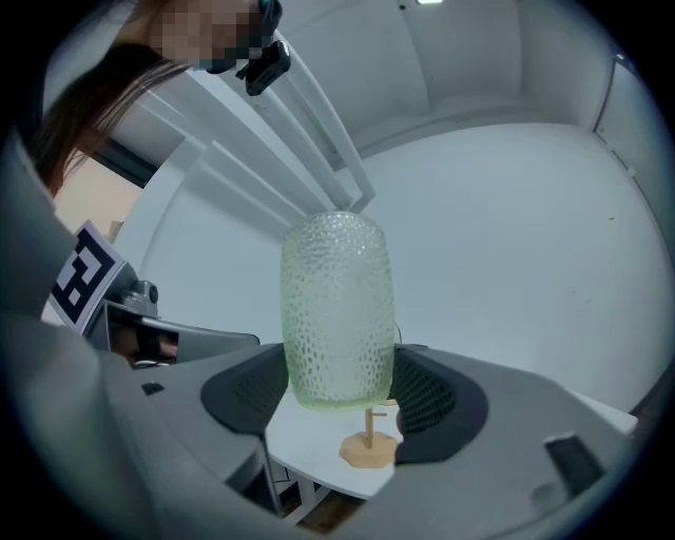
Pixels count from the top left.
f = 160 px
Could you estimate how far the point at <331, 285> is from the camera? [centimeters] Digits only.
Answer: 7.4
How do the point at <345, 390> and the point at <409, 174> compare, which is closer to the camera?
Answer: point at <345, 390>
I want to know how far the point at <399, 137> is from the camera. [centimeters] Digits only.
Answer: 138.3
Looking from the camera, how much further away is the point at <463, 193> than the point at <334, 361>? [centimeters] Digits only.
Answer: 71.5
Report the depth value at the point at <442, 212>. [centimeters] Digits only.
Answer: 82.1
how far apart the point at <345, 390> and the point at <331, 285>
[centimeters] Digits only.
Answer: 5.3
Find the distance between the point at <463, 193> and the point at <399, 137>. [centimeters] Digits only.
Answer: 111.8
